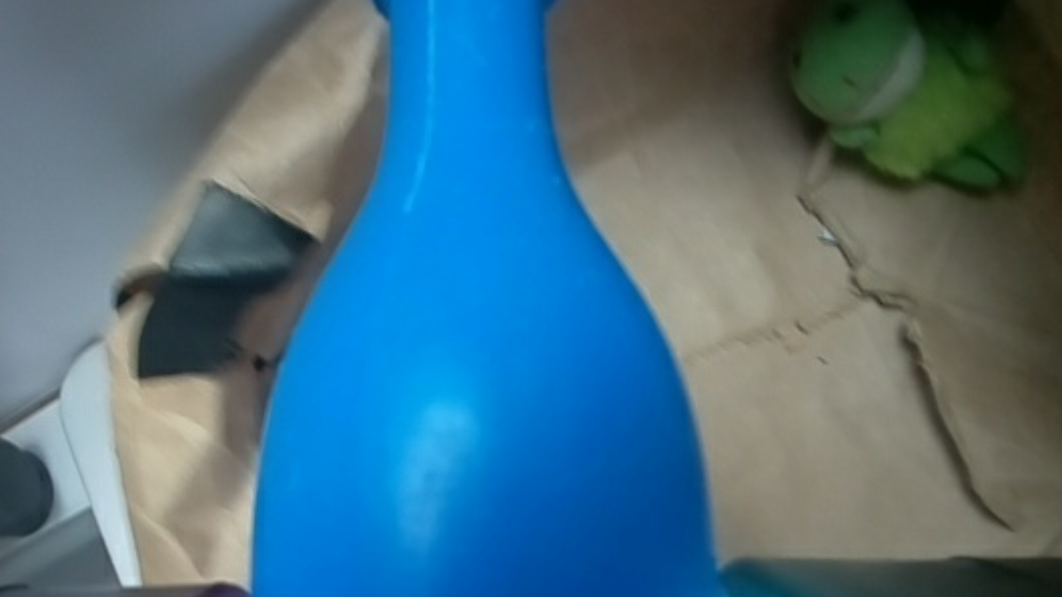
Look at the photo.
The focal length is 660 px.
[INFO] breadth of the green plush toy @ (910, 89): 42 millimeters.
